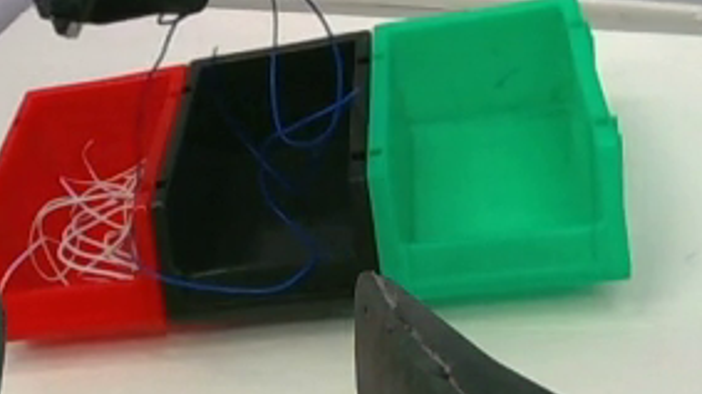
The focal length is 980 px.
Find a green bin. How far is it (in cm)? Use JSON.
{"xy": [494, 159], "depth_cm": 59.1}
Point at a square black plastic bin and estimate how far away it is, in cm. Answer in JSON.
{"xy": [209, 281], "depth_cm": 53.1}
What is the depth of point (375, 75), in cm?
55.5
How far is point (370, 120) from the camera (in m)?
0.522
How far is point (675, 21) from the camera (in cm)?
66.9
